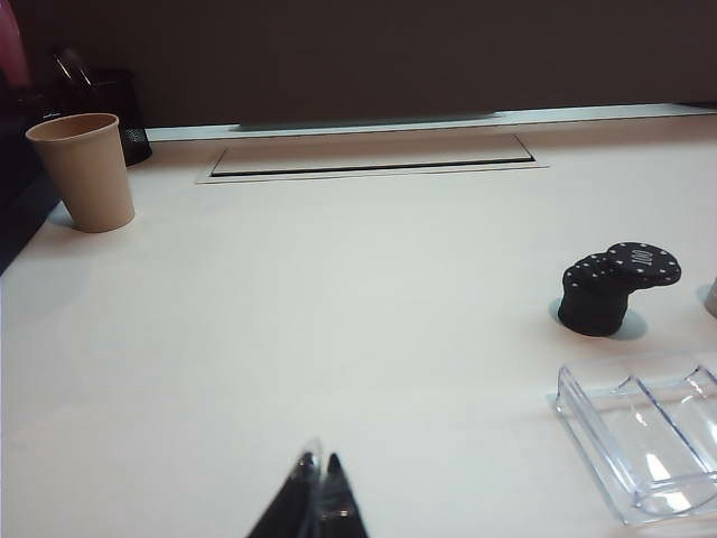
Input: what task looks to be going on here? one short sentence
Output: The robot seems to be putting poker chips into a rack.
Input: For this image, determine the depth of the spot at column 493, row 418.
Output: 27.4 cm
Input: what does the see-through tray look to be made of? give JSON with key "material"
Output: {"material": "plastic"}
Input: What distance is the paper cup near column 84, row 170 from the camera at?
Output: 44.1 cm
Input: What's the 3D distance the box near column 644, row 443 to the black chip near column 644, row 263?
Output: 10.2 cm
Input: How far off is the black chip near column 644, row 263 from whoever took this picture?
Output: 29.8 cm
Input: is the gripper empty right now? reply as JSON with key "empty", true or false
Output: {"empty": true}
